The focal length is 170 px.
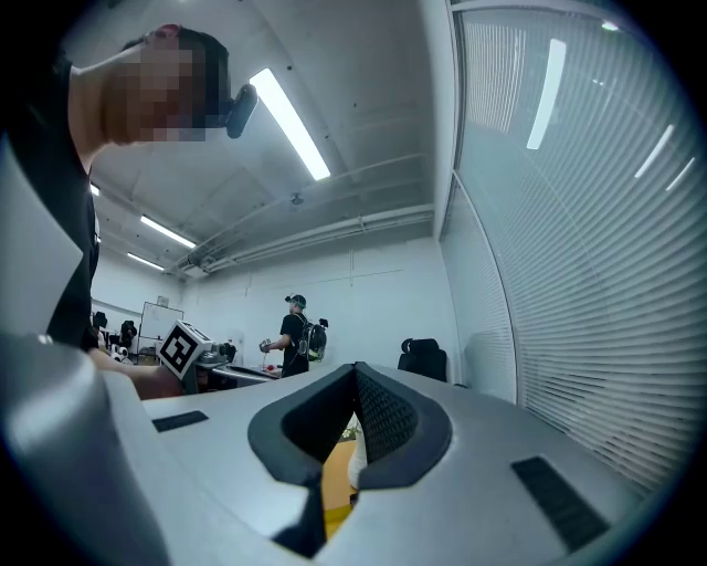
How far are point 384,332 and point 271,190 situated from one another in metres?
3.12

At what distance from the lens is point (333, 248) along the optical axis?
9.700 feet

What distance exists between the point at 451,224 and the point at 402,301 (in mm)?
1169

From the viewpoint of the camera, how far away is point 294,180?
2564 millimetres

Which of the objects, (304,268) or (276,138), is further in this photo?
(304,268)

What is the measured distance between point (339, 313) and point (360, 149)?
8.037 ft

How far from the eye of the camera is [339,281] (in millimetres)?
2677

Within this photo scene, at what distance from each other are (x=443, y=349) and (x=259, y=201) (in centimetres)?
402.2

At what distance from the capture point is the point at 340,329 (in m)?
2.40

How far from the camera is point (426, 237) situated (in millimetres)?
2458

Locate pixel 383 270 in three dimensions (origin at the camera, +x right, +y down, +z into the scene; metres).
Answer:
(0.448, -0.176, 2.504)

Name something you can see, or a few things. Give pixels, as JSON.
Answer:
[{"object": "person", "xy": [296, 336]}]

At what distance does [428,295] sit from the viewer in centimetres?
216.2

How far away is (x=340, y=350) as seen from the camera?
2294mm

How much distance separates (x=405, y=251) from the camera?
2.49m

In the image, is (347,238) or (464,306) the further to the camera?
(347,238)

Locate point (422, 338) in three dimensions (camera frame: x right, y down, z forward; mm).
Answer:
(877, 734, 2003)

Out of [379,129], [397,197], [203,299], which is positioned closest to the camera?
[379,129]
